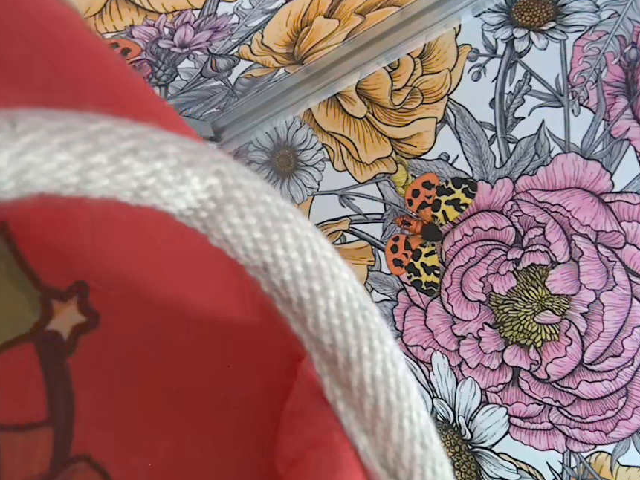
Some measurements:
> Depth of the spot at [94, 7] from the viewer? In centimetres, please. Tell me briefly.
In this image, the depth of the spot at [94, 7] is roughly 38.9 centimetres.
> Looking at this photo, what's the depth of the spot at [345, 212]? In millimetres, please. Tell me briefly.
The range from the camera to the spot at [345, 212] is 728 millimetres.
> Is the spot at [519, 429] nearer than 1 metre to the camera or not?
yes
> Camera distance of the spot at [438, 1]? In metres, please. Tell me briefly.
The camera is separated from the spot at [438, 1] by 0.633 metres.
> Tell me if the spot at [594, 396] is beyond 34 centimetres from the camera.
yes
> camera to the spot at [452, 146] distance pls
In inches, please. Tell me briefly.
Measured from the camera, the spot at [452, 146] is 26.6 inches away.
